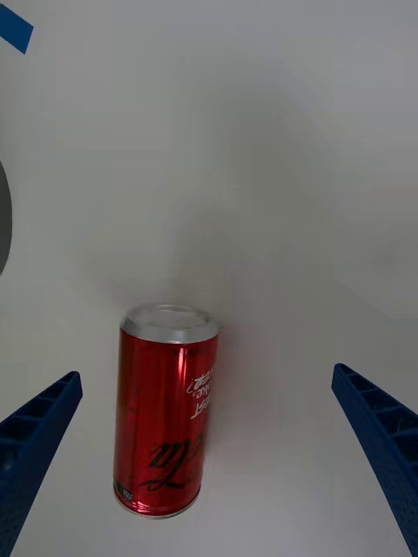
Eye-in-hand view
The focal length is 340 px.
To pick up the small shiny red metal can seen at 166,409, how wide is it across? Measure in inches. 1.9
The small shiny red metal can seen at 166,409: how long? Measure in inches. 4.5
Estimate the camera's range to the small shiny red metal can seen at 166,409. Measure in inches. 6.6
